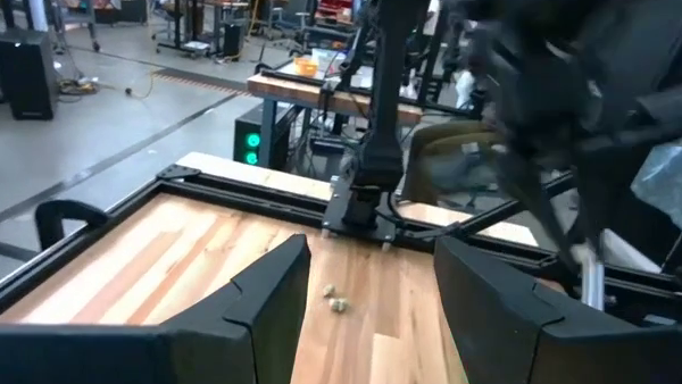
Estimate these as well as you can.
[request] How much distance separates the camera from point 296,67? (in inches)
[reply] Approximately 76.5 inches
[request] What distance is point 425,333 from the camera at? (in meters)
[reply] Approximately 0.483 meters
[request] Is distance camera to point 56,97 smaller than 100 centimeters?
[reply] No
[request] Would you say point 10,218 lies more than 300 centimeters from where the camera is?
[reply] No
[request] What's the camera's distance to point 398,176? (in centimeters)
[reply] Approximately 59.8 centimeters
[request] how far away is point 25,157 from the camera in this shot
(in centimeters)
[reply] Approximately 236.9 centimeters
